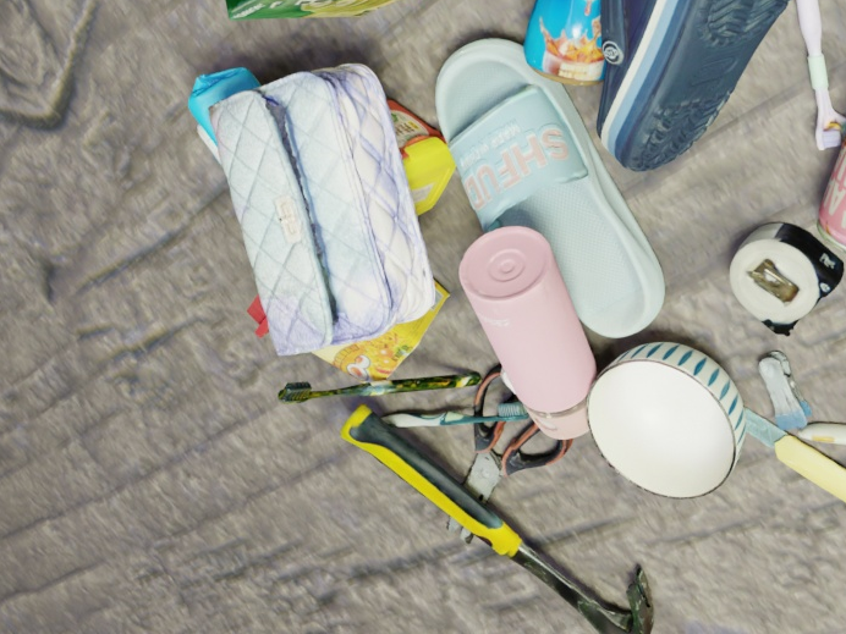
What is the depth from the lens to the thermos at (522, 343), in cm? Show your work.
Edge pixels: (491, 231), (576, 438)
Actual size across the view ≈ 16.4 cm
Apparent size = √((576 − 491)² + (438 − 231)²) = 224 px
Focal length ≈ 1120 px
Distance = focal length × actual size / apparent size = 1120 × 16.4 / 224 = 82.0 cm
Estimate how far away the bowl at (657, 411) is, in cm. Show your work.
Edge pixels: (588, 420), (744, 420)
Actual size across the view ≈ 11.5 cm
Apparent size = 744 − 588 = 156 px
Distance = focal length × actual size / apparent size = 1120 × 11.5 / 156 = 82.6 cm
